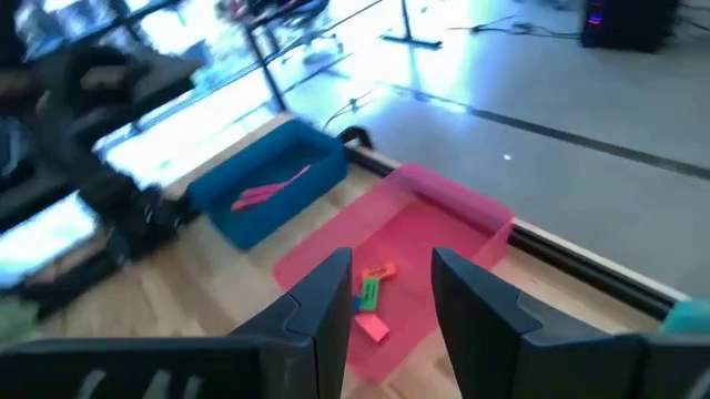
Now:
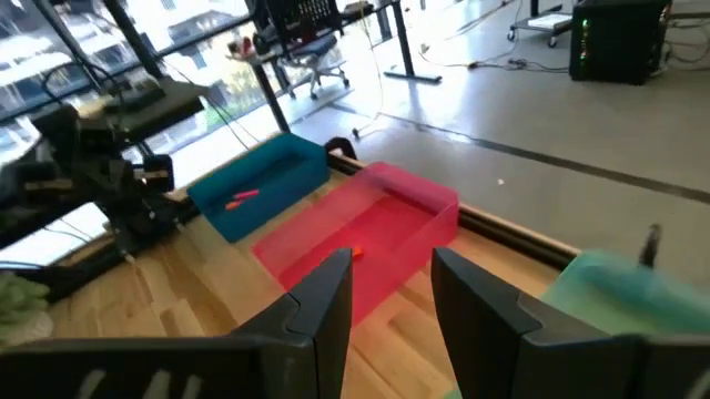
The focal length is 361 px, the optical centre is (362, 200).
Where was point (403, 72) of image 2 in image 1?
[400, 35]
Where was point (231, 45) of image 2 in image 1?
[219, 5]
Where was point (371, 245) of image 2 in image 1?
[404, 263]
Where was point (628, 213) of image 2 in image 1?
[638, 192]
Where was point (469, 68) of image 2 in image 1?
[472, 31]
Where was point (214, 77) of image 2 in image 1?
[197, 36]
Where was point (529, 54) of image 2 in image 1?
[535, 18]
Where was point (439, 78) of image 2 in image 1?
[439, 42]
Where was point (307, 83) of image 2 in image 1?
[299, 47]
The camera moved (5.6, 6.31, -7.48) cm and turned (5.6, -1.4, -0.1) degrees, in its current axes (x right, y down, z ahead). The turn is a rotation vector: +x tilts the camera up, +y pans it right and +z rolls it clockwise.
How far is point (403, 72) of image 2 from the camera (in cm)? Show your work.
Same point in image 1: (400, 35)
Lens distortion: small
Corrected for the turn = (400, 35) rotated by (-5.6, 1.4, 0.1) degrees = (408, 76)
Parallax in x = 408 - 403 = 5 px, too small to triangulate
Depth ≈ 380.9 cm
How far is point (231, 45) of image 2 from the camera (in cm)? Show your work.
Same point in image 1: (219, 5)
Lens distortion: small
Corrected for the turn = (219, 5) rotated by (-5.6, 1.4, 0.1) degrees = (236, 50)
Parallax in x = 236 - 231 = 5 px, too small to triangulate
Depth ≈ 282.4 cm
